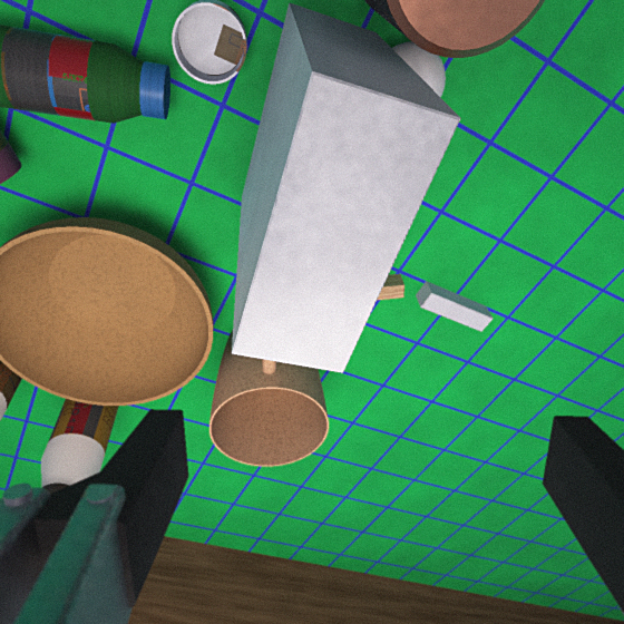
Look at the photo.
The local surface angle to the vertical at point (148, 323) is 88 deg.
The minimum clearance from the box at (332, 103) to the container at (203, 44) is 0.7 inches.
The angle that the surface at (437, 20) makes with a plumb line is 90 deg.
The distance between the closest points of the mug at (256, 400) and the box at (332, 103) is 2.4 inches.
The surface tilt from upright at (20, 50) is 48 deg.
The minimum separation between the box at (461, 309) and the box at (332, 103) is 4.5 inches.
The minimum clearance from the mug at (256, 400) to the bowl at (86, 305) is 0.6 inches.
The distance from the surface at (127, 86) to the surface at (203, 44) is 2.1 inches.
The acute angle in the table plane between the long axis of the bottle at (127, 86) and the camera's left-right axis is 10 deg.
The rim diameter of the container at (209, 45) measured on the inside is 1.5 inches.
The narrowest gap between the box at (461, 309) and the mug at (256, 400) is 3.8 inches.
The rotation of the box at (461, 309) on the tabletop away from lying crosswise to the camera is 27 deg.
